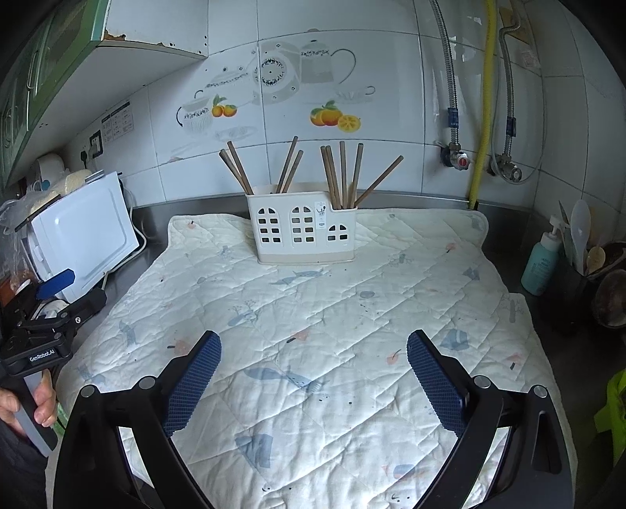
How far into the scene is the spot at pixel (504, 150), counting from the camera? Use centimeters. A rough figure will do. 34 centimeters
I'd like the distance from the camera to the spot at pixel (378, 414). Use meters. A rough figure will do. 0.21 meters
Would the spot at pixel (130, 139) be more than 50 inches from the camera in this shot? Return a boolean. false
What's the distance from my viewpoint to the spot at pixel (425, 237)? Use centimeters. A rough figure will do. 48 centimeters
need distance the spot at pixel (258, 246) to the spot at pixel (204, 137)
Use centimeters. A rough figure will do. 31 centimeters
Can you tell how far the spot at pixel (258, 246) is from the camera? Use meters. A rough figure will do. 0.46 meters
